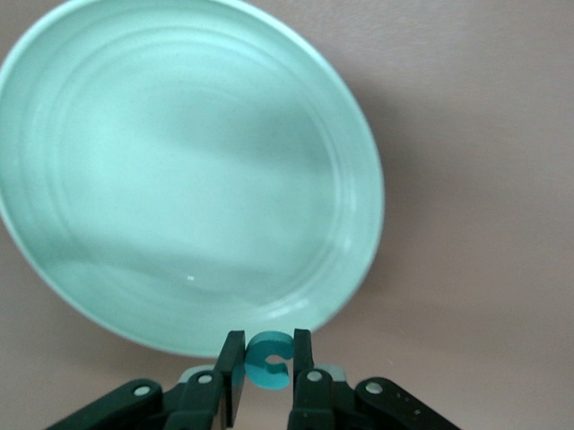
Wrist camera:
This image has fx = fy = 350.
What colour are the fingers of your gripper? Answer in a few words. Black
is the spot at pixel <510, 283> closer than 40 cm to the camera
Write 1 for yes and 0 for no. 1
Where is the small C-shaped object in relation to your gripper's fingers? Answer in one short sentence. It is held between the tips of the two gripper fingers.
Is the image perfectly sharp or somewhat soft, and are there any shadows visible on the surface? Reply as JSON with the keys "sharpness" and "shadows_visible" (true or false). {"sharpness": "somewhat soft", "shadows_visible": true}
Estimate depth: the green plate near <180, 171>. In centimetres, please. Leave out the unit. 18.7
